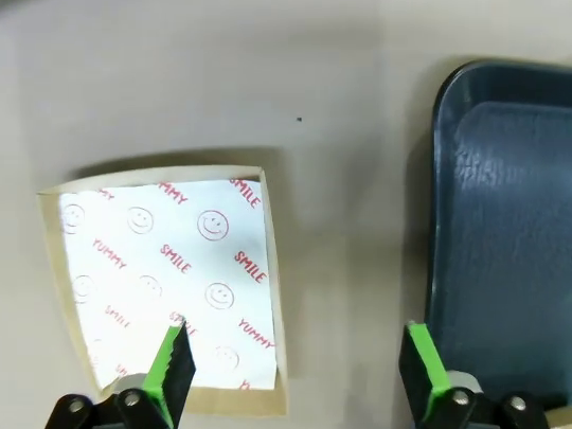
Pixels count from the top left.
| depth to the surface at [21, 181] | 21.7 centimetres |
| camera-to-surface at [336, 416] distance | 23.9 centimetres |
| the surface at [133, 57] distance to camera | 19.0 centimetres |
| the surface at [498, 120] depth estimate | 17.4 centimetres |
